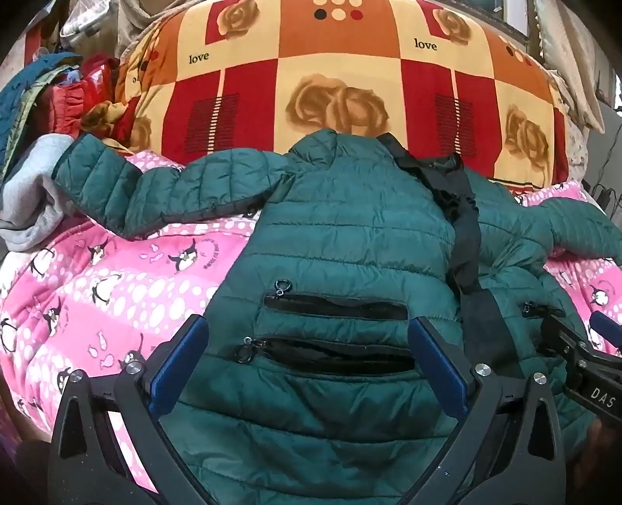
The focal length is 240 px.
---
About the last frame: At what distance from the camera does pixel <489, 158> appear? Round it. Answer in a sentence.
Pixel <489, 158> lies at roughly 39 cm from the camera.
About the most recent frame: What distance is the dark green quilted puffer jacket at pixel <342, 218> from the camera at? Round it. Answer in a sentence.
The dark green quilted puffer jacket at pixel <342, 218> is at a depth of 24 cm.
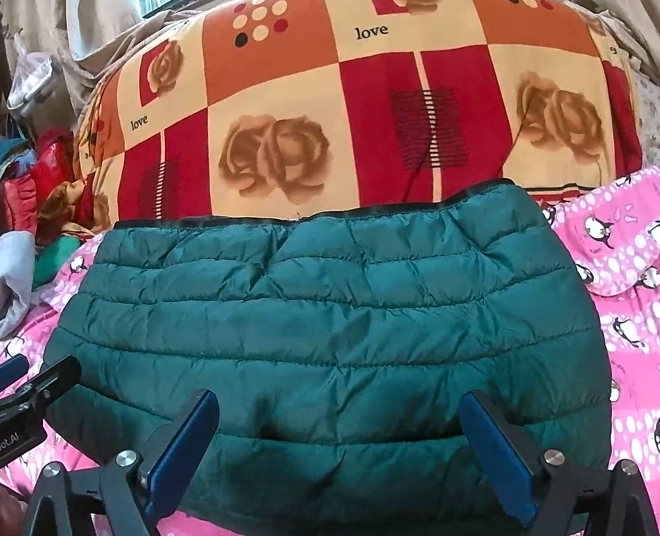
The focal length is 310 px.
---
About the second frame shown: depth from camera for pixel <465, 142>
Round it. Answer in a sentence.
Pixel <465, 142> sits 41 cm from the camera.
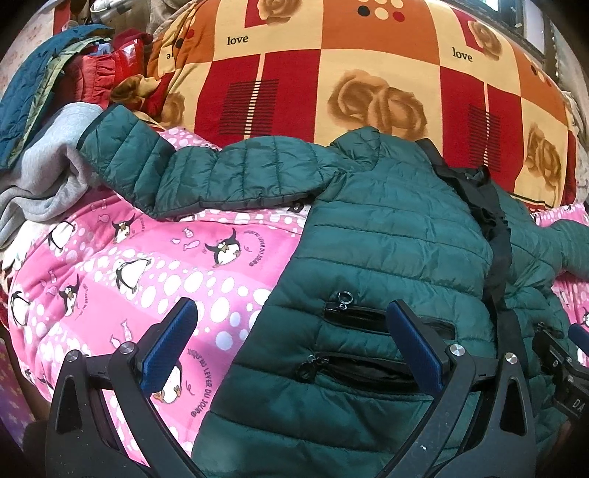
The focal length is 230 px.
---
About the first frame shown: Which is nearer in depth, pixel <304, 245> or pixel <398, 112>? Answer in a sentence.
Out of pixel <304, 245> and pixel <398, 112>, closest to the camera is pixel <304, 245>.
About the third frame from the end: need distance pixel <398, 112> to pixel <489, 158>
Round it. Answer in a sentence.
The 3D distance between pixel <398, 112> and pixel <489, 158> comes to 24 cm.
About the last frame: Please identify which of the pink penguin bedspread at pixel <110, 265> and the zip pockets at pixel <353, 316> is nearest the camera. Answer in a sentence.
Of the pink penguin bedspread at pixel <110, 265> and the zip pockets at pixel <353, 316>, the camera is closer to the zip pockets.
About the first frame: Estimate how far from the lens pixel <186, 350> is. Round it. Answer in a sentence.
The estimated depth of pixel <186, 350> from the camera is 8 cm.
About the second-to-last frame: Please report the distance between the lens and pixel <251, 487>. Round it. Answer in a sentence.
From the lens, pixel <251, 487> is about 11 cm away.
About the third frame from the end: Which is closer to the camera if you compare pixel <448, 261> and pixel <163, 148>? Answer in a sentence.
Between pixel <448, 261> and pixel <163, 148>, the one more in the foreground is pixel <448, 261>.
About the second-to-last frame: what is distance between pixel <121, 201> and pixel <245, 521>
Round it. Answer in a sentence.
Between pixel <121, 201> and pixel <245, 521>, the distance is 69 cm.
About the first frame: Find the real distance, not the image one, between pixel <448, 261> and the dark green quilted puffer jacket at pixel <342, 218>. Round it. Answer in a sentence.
The distance from pixel <448, 261> to the dark green quilted puffer jacket at pixel <342, 218> is 12 cm.
